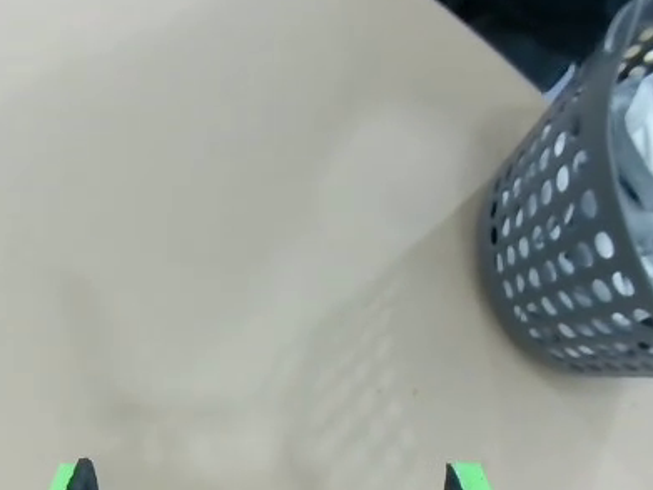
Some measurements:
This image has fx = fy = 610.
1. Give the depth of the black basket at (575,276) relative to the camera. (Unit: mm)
331mm
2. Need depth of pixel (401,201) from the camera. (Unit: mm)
464mm
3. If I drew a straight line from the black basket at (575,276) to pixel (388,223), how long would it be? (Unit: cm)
16.1cm
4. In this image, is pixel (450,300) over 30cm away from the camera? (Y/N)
Y
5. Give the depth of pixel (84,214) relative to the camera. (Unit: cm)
40.0cm
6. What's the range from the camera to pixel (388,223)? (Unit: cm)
45.5cm
